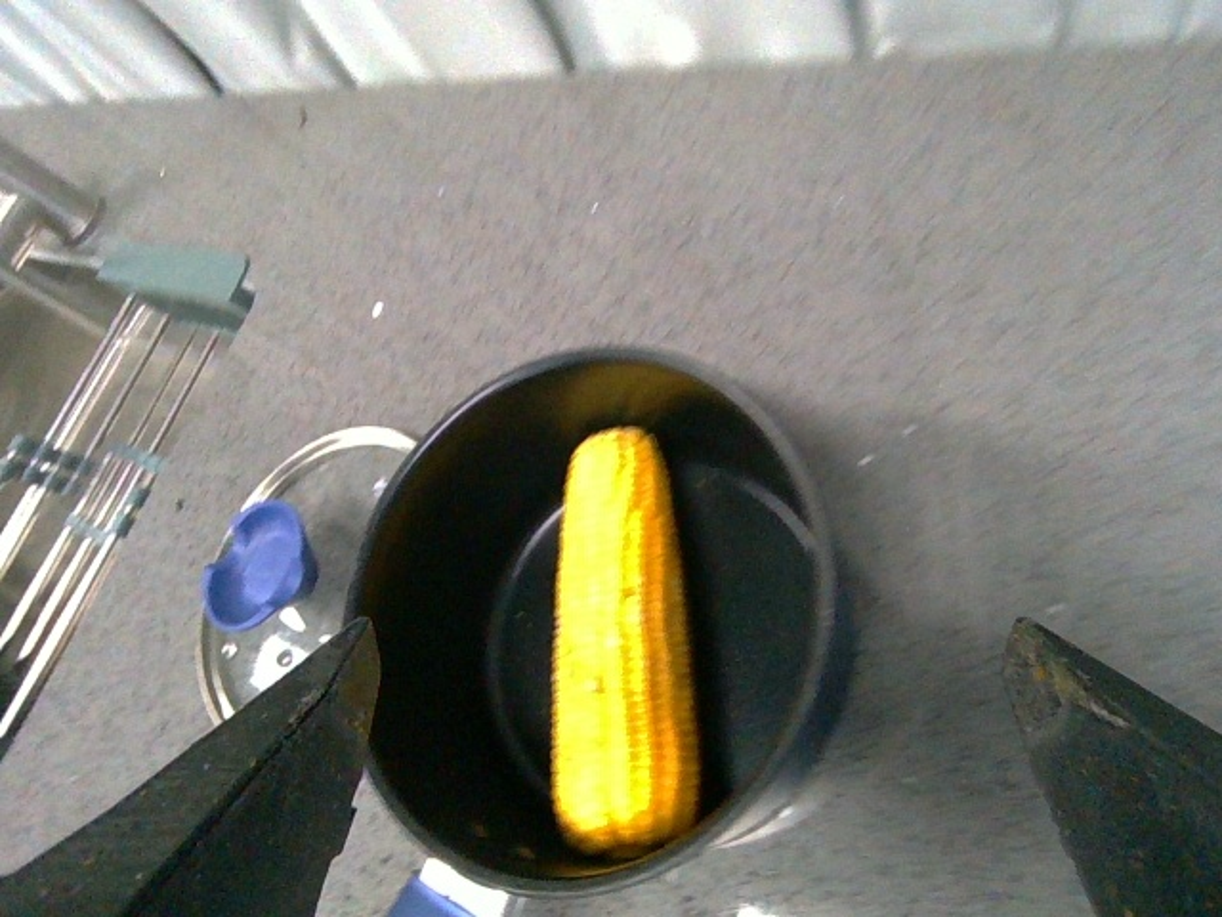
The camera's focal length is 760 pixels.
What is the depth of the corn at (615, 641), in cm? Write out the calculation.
True size ≈ 5.0 cm
Edges: (552, 641), (690, 641)
Size in pixels = 690 − 552 = 138 px
Distance from the camera = focal length × true size ÷ size in pixels = 760 × 5.0 ÷ 138 = 27.5 cm
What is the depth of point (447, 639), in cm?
31.3
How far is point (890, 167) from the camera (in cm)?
34.5
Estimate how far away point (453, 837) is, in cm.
23.3
